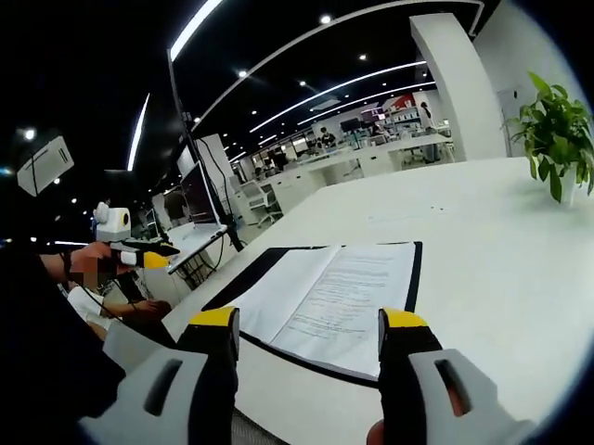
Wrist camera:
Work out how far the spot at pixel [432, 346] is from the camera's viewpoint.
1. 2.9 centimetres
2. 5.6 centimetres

2. 5.6 centimetres

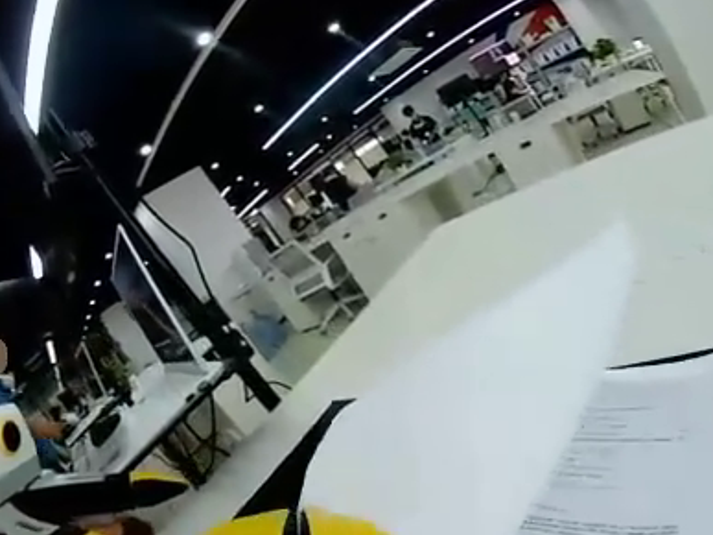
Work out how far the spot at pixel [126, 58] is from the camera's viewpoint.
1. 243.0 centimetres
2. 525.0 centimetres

1. 243.0 centimetres

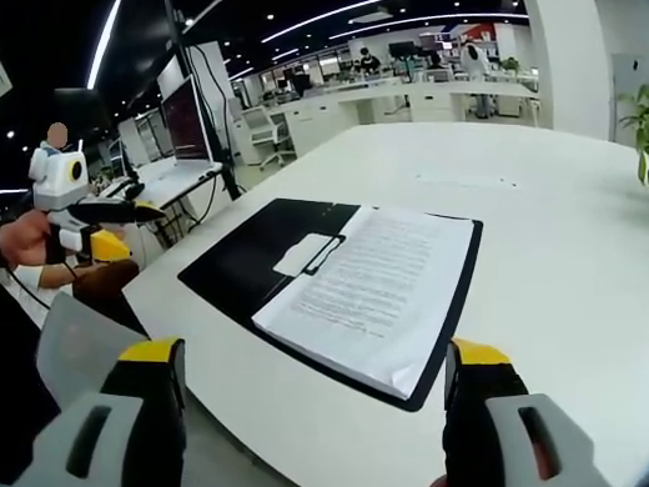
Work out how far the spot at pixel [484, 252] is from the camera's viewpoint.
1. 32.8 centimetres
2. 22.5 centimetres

1. 32.8 centimetres

